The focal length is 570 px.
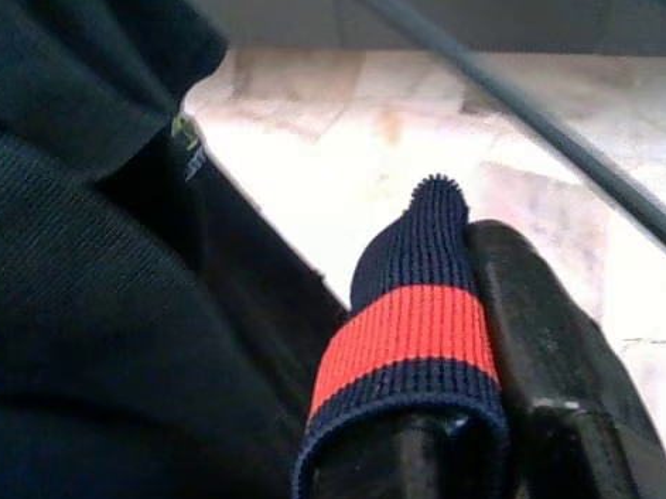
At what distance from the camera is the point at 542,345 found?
60mm

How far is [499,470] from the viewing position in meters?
0.060

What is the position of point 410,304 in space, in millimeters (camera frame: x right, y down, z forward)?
(9, 6, 64)

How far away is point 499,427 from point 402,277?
20 millimetres

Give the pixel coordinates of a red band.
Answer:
(403,339)

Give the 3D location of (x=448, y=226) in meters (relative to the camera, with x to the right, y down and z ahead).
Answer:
(0.016, -0.003, 0.080)

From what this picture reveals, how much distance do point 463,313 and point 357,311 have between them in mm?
13

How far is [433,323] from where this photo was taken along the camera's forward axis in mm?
61

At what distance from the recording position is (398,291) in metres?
0.066

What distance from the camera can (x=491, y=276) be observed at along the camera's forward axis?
6.8 centimetres

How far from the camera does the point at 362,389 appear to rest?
60 millimetres

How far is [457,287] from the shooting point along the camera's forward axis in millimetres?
66

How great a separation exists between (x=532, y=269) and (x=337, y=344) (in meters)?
0.026

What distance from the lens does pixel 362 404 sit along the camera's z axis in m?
0.060

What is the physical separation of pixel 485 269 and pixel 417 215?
17mm
